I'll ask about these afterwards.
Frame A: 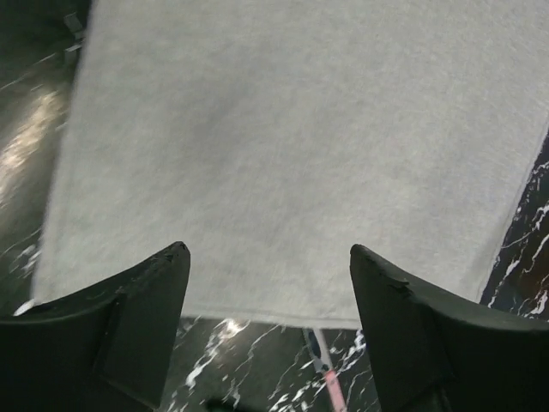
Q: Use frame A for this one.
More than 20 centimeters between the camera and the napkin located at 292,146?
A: yes
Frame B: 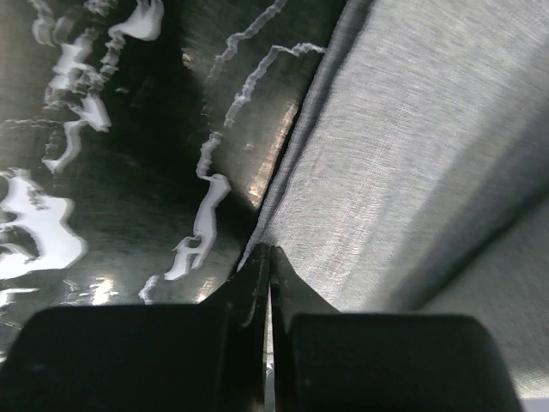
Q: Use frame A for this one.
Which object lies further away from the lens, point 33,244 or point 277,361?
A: point 277,361
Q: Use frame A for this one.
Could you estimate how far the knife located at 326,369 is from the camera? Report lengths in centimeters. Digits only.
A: 36.5
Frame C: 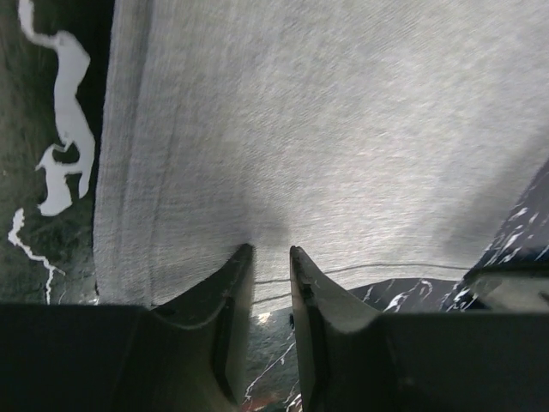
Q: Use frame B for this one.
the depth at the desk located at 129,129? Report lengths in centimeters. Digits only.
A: 10.0
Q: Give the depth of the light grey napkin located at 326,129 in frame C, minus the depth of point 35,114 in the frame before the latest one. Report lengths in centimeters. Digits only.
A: 4.2
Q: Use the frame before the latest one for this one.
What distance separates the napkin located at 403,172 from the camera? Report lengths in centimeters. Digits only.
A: 16.0
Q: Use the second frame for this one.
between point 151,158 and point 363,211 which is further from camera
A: point 363,211
